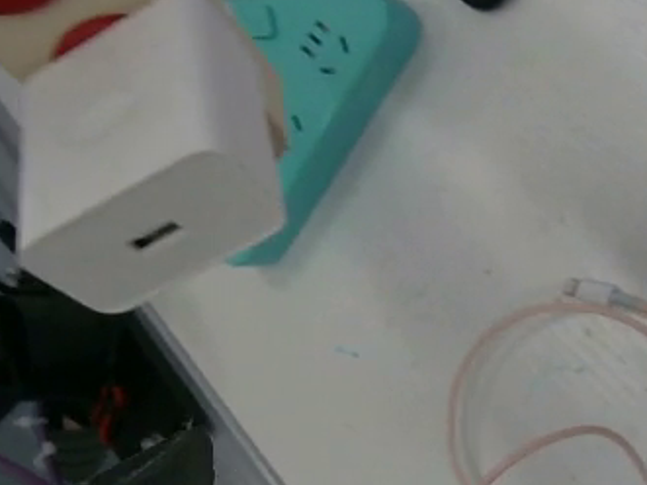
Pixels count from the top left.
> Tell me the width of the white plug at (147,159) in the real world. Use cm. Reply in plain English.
Side to side, the width of the white plug at (147,159) is about 6.1 cm.
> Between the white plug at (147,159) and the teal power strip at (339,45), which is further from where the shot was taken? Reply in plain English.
In terms of distance to the camera, between the teal power strip at (339,45) and the white plug at (147,159) the larger belongs to the teal power strip.
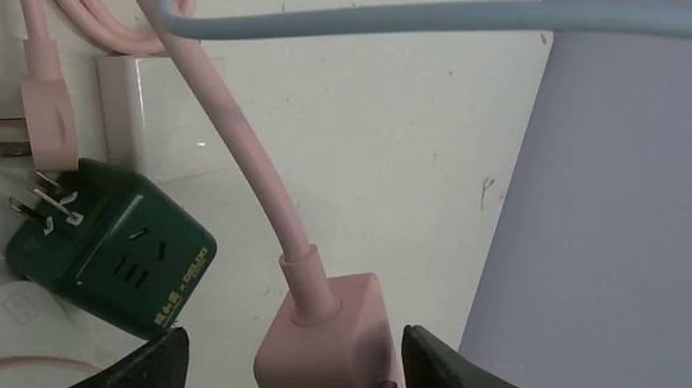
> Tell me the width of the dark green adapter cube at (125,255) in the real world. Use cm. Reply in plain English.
Side to side, the width of the dark green adapter cube at (125,255) is about 7.4 cm.
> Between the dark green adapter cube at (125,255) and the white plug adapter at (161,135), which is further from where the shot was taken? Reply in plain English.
In terms of distance to the camera, between the white plug adapter at (161,135) and the dark green adapter cube at (125,255) the larger belongs to the white plug adapter.
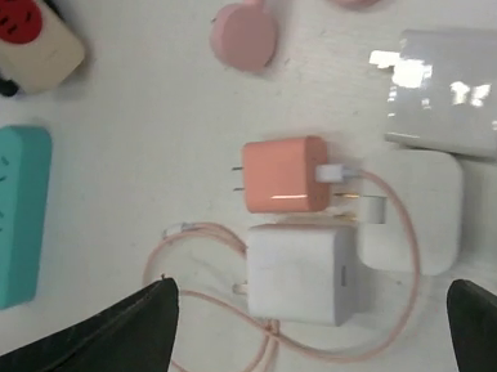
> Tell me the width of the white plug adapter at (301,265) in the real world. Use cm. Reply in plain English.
Side to side, the width of the white plug adapter at (301,265) is about 6.2 cm.
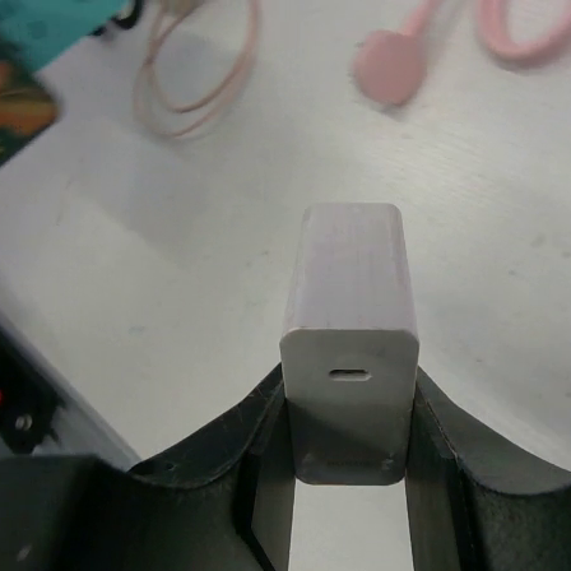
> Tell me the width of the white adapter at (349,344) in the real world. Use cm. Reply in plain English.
Side to side, the width of the white adapter at (349,344) is about 2.8 cm.
